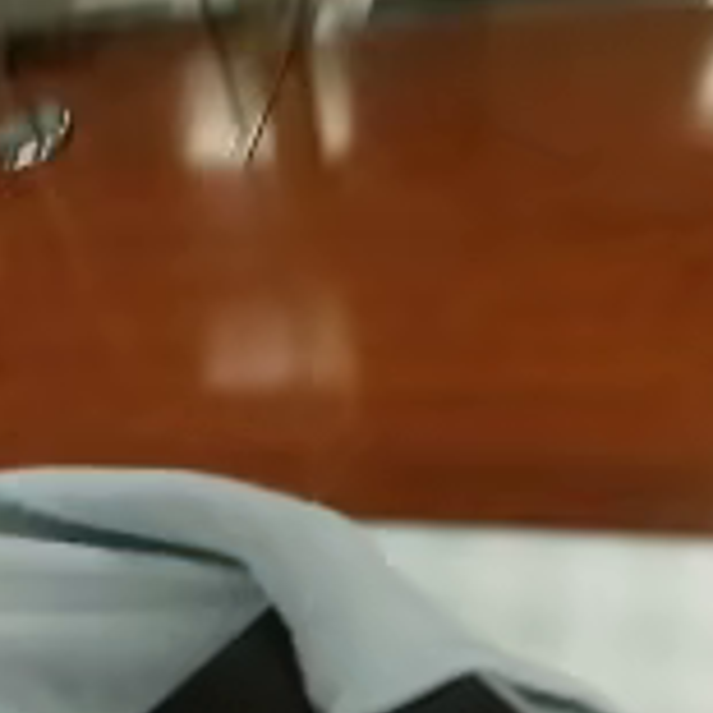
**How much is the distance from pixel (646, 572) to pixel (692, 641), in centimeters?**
~6.1 cm.

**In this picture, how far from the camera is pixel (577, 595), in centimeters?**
~76.5 cm.

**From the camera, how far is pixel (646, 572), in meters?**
~0.772 m.

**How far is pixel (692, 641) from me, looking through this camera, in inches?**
~28.8 in.

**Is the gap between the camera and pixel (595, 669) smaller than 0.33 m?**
No.

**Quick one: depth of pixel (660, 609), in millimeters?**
~750 mm.

